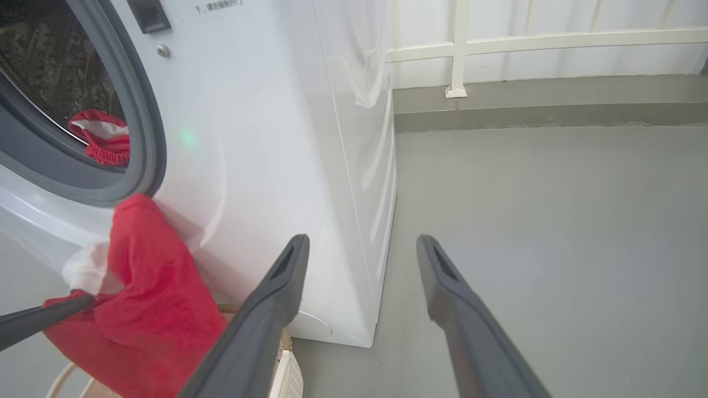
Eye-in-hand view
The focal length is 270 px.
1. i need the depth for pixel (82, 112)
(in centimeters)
34.6
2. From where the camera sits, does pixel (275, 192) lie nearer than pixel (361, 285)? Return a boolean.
true
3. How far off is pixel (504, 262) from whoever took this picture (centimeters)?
49.9
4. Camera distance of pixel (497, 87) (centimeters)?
92.4
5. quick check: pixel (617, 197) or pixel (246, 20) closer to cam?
pixel (246, 20)
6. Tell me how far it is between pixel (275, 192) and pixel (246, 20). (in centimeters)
11.6
